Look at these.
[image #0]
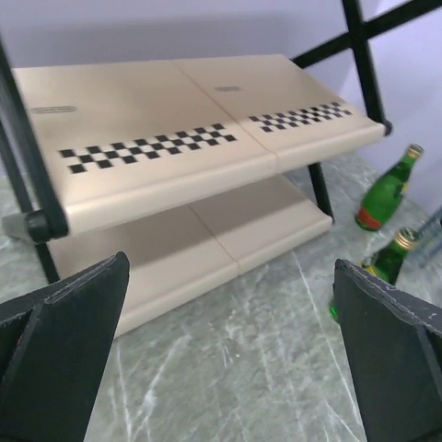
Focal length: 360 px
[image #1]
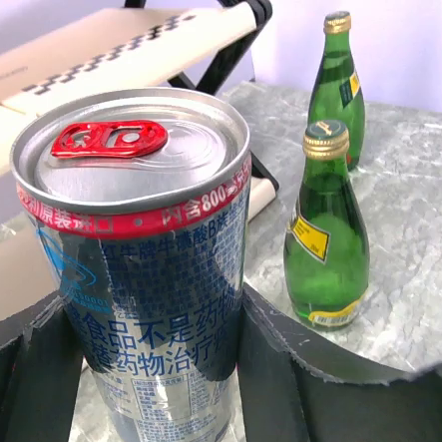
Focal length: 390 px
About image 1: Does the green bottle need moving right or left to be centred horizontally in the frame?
Left
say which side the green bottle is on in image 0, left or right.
Right
